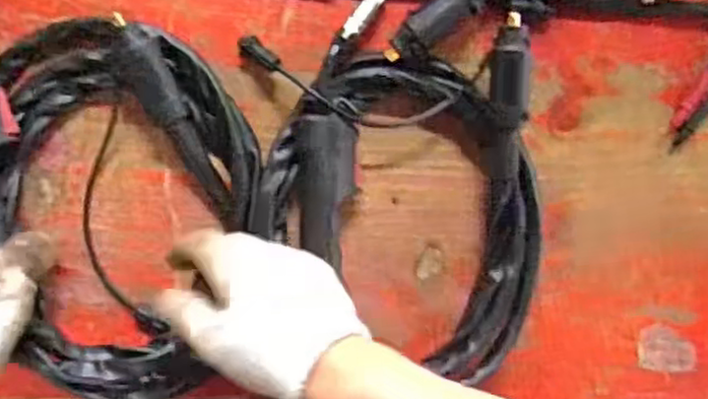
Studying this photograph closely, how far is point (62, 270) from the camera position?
0.582 meters

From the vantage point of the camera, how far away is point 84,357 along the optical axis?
0.540 meters

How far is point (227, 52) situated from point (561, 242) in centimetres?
33.2

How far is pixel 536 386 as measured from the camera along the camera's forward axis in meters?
0.626

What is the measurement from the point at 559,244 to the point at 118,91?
396mm

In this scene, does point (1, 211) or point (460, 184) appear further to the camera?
point (460, 184)

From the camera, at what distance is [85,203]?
0.581 m

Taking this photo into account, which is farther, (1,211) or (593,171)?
(593,171)

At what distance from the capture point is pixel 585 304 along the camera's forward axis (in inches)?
24.89

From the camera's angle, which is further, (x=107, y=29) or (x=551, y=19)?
(x=551, y=19)

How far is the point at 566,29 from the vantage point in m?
0.617

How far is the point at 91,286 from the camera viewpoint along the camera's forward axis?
58.7 centimetres

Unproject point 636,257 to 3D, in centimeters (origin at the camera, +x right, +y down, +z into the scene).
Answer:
(25.5, 5.3, 63.4)

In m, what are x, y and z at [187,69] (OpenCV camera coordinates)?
(-0.130, -0.101, 0.558)

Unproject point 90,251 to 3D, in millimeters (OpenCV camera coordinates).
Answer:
(-212, 42, 577)

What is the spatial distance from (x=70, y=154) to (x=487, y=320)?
1.194 ft

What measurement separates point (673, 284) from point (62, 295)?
1.744 feet

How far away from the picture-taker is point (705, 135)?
635 mm

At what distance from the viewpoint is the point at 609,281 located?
0.632 metres

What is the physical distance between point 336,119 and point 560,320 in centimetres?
27.2

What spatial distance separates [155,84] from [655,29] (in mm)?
432
